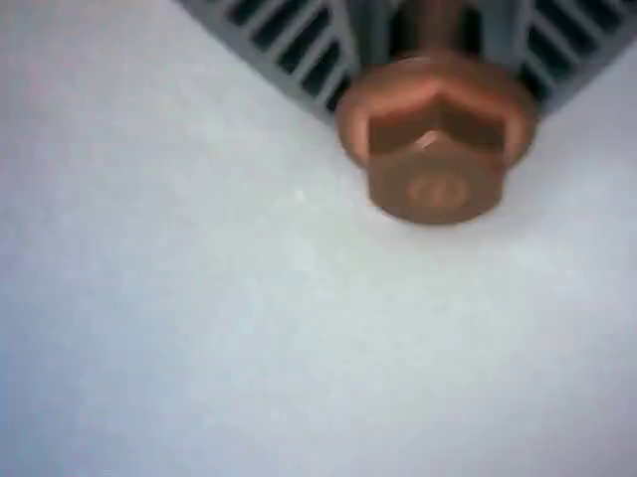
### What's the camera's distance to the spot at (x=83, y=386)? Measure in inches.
roughly 5.4 in

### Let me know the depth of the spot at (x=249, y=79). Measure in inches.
roughly 3.9 in

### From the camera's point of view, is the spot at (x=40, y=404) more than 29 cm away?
no

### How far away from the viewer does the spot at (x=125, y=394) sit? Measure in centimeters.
roughly 13.7 cm

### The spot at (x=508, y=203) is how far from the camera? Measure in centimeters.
roughly 10.8 cm

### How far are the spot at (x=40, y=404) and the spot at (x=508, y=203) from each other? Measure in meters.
roughly 0.147 m

